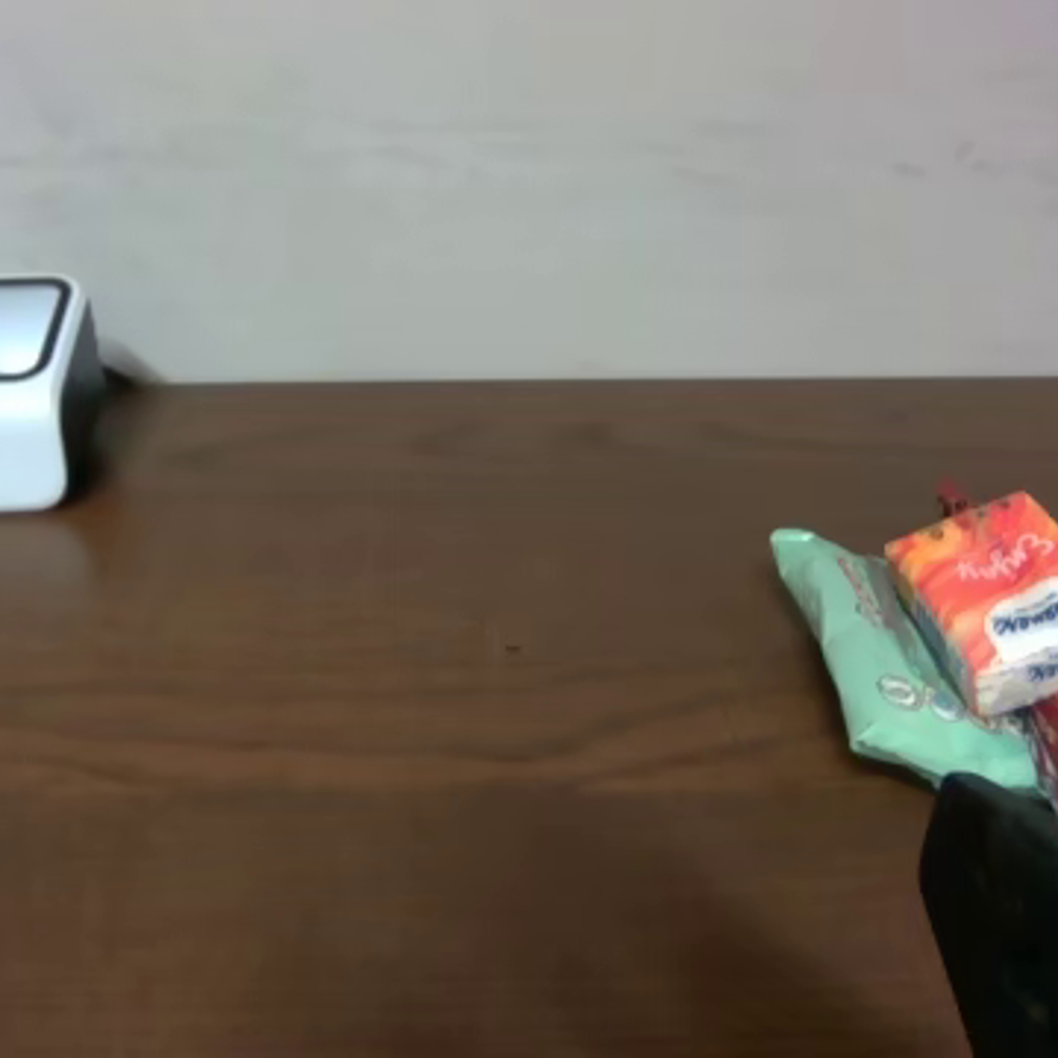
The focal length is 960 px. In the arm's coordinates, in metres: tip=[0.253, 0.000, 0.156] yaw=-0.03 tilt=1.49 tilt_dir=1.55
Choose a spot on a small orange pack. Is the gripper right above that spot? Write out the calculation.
Small orange pack: at (1009, 615)
Going straight down, the gripper lands: below the picture
Gap right in the picture ≈ 0.185 m
Gap up in the picture ≈ 0.194 m
Picture right, in the arm's axes = (cos(yaw), sin(yaw)) = (cos(-0.03), sin(-0.03)) = (1.000, -0.030)
Picture up, in the arm's axes = (-sin(yaw), cos(yaw)) = (0.030, 1.000)
Move = gap right · picture right + gap up · picture up = 0.185 · (1.000, -0.030) + 0.194 · (0.030, 1.000) = (0.191, 0.188) m
Target = tip + move = (0.253, 0.000) + (0.191, 0.188) = (0.444, 0.188) m
Distance to move = √(0.191² + 0.188²) = 0.268 m
Lined up (within 0.02 m)? 0.268 ≥ 0.02, so no
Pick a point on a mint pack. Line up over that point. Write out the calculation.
Mint pack: at (880, 671)
Going straight down, the gripper lands: below the picture
Gap right in the picture ≈ 0.148 m
Gap up in the picture ≈ 0.196 m
Picture right, in the arm's axes = (cos(yaw), sin(yaw)) = (cos(-0.03), sin(-0.03)) = (1.000, -0.030)
Picture up, in the arm's axes = (-sin(yaw), cos(yaw)) = (0.030, 1.000)
Move = gap right · picture right + gap up · picture up = 0.148 · (1.000, -0.030) + 0.196 · (0.030, 1.000) = (0.154, 0.192) m
Target = tip + move = (0.253, 0.000) + (0.154, 0.192) = (0.407, 0.192) m
Distance to move = √(0.154² + 0.192²) = 0.246 m
Lined up before moving (within 0.02 m)? 0.246 ≥ 0.02, so no
